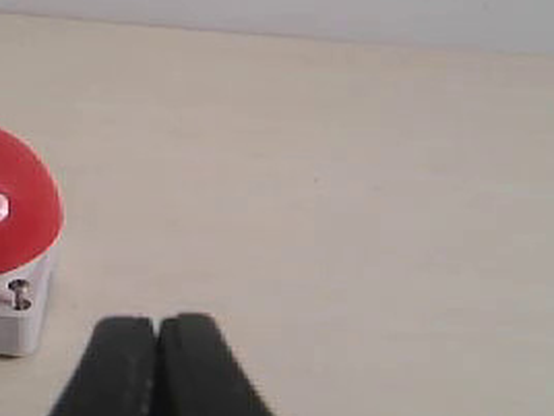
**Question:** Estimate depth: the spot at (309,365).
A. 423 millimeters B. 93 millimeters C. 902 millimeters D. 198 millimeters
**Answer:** A

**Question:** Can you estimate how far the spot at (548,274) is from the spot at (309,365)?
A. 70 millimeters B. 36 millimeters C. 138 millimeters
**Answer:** C

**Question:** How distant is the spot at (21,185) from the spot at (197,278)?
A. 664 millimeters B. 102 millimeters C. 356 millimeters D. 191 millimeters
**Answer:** B

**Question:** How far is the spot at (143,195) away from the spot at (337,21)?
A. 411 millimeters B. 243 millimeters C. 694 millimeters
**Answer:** B

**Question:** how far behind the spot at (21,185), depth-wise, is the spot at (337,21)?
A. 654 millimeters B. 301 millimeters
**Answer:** B

